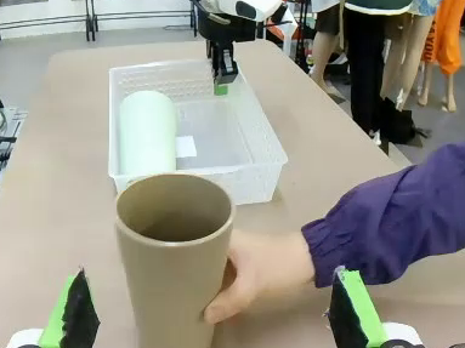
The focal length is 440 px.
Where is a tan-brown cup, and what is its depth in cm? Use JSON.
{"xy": [175, 283], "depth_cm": 29.5}
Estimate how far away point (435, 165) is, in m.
0.375
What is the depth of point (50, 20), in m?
3.891
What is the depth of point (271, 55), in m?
1.057
